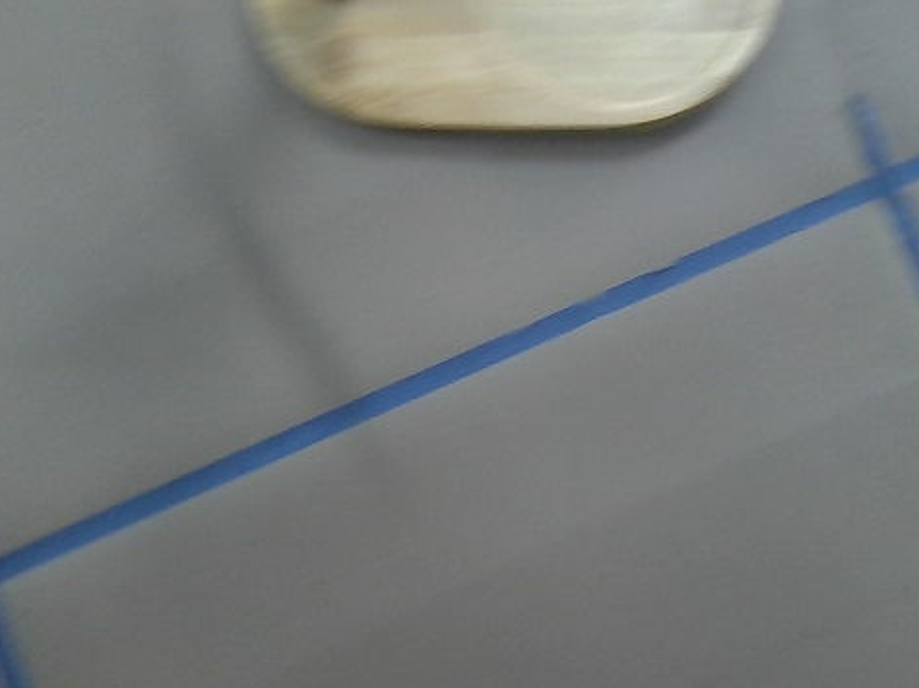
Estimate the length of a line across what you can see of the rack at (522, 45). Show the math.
True span ≈ 21.0 cm
Edge pixels: (262, 47), (760, 47)
Apparent span = 760 - 262 = 498 px
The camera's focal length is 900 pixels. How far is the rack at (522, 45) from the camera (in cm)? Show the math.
Depth = focal length * true span / apparent span = 900 * 21.0 / 498 = 38.0 cm
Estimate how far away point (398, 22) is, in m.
0.373
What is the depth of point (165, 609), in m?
0.355
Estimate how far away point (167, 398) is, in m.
0.363
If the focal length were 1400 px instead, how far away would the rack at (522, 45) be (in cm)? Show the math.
Depth = focal length * true span / apparent span = 1400 * 21.0 / 498 = 59.0 cm
